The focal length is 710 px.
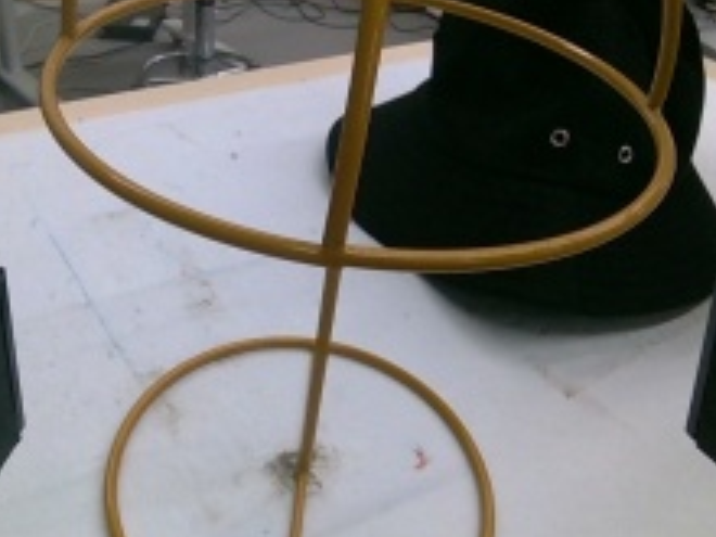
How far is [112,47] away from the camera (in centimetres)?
220.5

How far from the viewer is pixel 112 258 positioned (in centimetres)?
39.3

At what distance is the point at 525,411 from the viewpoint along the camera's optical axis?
0.350m

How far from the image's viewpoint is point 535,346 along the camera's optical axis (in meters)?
0.389

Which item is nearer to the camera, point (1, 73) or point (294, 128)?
point (294, 128)

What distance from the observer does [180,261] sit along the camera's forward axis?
0.400 metres

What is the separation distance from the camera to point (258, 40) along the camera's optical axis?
2415 millimetres

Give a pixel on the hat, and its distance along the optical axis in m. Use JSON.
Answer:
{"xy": [538, 148], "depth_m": 0.390}

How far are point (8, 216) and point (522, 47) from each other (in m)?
0.312

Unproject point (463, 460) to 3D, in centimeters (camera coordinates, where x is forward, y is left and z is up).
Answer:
(32.1, -4.6, -8.5)

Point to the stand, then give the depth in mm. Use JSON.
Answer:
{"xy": [327, 261], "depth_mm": 125}

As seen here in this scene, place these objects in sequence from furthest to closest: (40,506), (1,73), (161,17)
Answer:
(161,17), (1,73), (40,506)

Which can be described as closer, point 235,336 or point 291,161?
point 235,336

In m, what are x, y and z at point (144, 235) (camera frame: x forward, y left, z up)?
(0.413, 0.128, 0.020)

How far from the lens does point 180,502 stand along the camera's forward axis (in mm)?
281

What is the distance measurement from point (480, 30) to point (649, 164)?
0.115m

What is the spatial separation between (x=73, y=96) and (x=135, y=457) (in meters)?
1.849

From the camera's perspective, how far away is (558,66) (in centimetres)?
38.1

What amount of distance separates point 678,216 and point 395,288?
168mm
